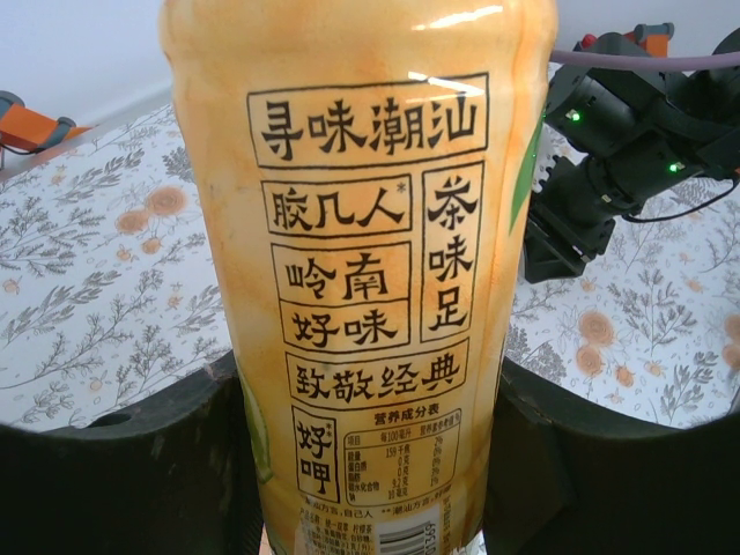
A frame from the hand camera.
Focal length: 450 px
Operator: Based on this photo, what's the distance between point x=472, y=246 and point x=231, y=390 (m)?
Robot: I'd say 0.056m.
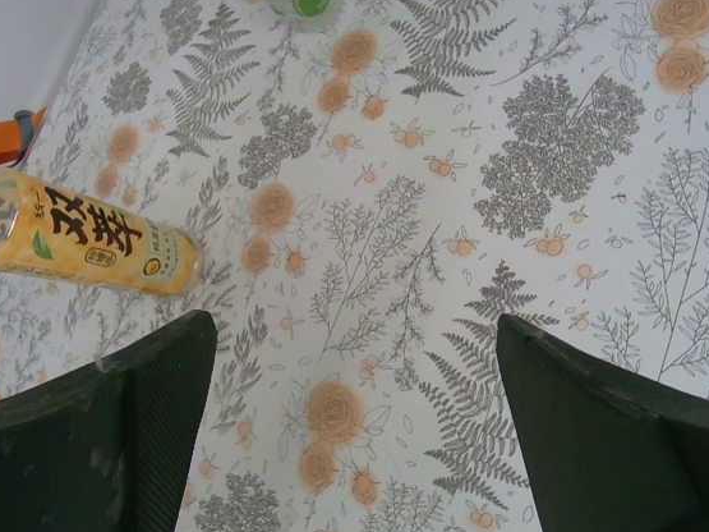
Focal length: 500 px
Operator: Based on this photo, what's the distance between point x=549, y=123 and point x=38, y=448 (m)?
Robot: I'd say 0.356m.
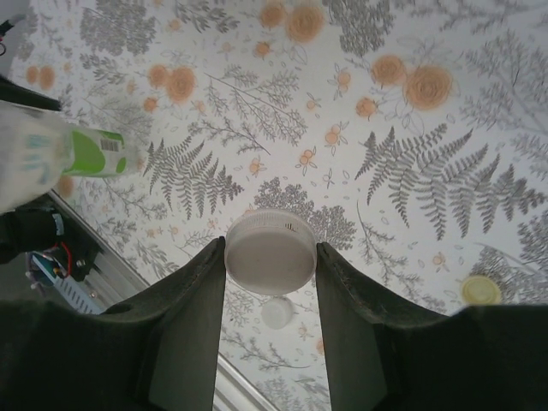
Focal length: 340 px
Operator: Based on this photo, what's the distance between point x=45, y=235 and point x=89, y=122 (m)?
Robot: I'd say 0.182m.
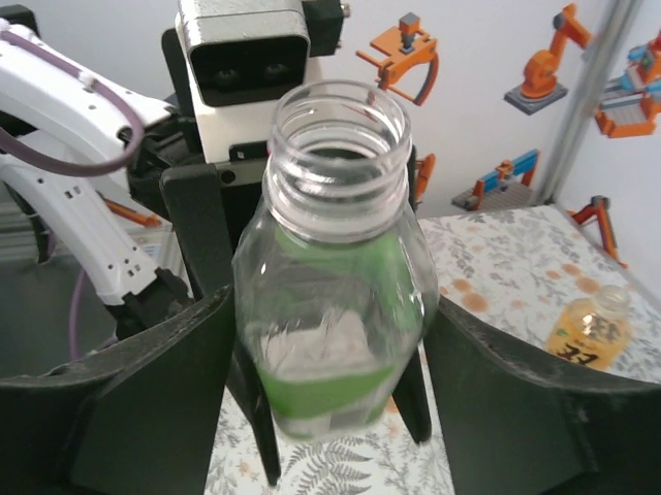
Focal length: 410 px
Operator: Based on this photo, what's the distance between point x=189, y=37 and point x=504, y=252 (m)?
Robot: I'd say 0.715m.
